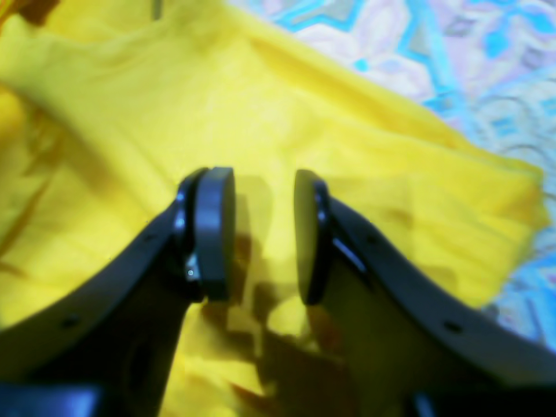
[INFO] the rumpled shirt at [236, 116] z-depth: 146 millimeters
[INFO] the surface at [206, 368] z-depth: 133 millimeters
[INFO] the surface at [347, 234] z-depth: 84 millimeters
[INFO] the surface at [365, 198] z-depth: 143 millimeters
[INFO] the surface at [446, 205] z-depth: 143 millimeters
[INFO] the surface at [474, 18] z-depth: 181 millimeters
